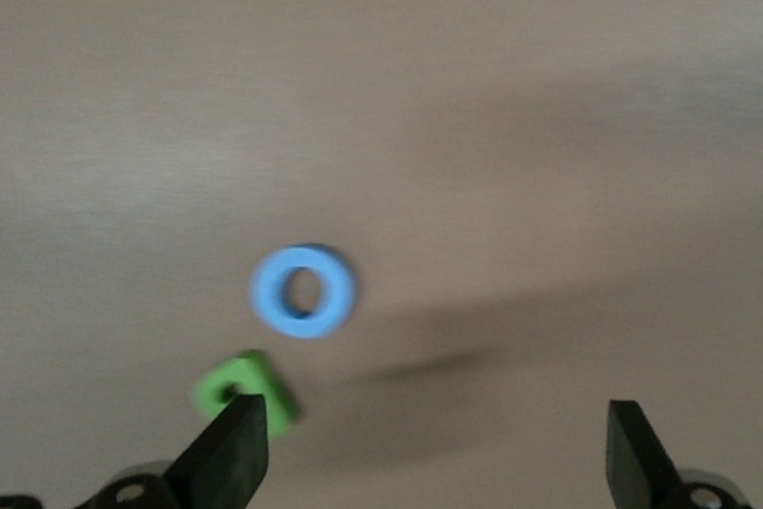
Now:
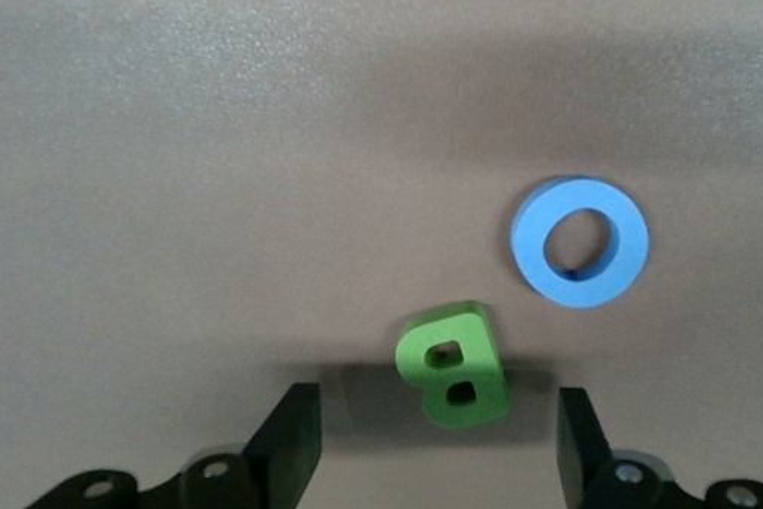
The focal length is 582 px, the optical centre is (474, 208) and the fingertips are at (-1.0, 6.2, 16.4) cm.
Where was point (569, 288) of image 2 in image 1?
[301, 325]
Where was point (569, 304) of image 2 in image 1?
[308, 336]
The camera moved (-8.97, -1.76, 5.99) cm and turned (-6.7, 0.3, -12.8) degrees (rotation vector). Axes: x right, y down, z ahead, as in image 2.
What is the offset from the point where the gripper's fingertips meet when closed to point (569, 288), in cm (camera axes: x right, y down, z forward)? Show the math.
Same point in image 1: (301, 325)
Lens distortion: small
Without the rotation = (301, 325) rotated by (6.7, -0.3, 12.8) degrees = (286, 215)
Parallax in x = 286 − 569 = -283 px
Pixels from centre = 286 − 474 = -188 px
Depth = (focal length × move right − pixels from centre × move ahead) / parallax = (582 × (-8.97) − (-188) × 5.99) / (-283) = (-5220.54 − (-1126.12)) / (-283) = -4094.42 / (-283) = 14.5 cm
Right of the camera = (x − centre x) × depth / focal length = (569 − 474) × 14.5 / 582 = 2.4 cm
Down from the camera = (y − centre y) × depth / focal length = (288 − 208) × 14.5 / 582 = 2.0 cm
Offset = (right, down, depth) − fingertips = (2.4, 2.0, 14.5) − (-1.0, 6.2, 16.4) = (3.4, -4.2, -1.9) cm
Between the fingers? no
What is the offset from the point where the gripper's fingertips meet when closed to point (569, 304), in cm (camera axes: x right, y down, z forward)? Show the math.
Same point in image 1: (308, 336)
Lens distortion: small
Without the rotation = (308, 336) rotated by (6.7, -0.3, 12.8) degrees = (291, 227)
Parallax in x = 291 − 569 = -278 px
Pixels from centre = 291 − 474 = -183 px
Depth = (focal length × move right − pixels from centre × move ahead) / parallax = (582 × (-8.97) − (-183) × 5.99) / (-278) = (-5220.54 − (-1096.17)) / (-278) = -4124.37 / (-278) = 14.8 cm
Right of the camera = (x − centre x) × depth / focal length = (569 − 474) × 14.8 / 582 = 2.4 cm
Down from the camera = (y − centre y) × depth / focal length = (304 − 208) × 14.8 / 582 = 2.4 cm
Offset = (right, down, depth) − fingertips = (2.4, 2.4, 14.8) − (-1.0, 6.2, 16.4) = (3.4, -3.8, -1.6) cm
Between the fingers? no
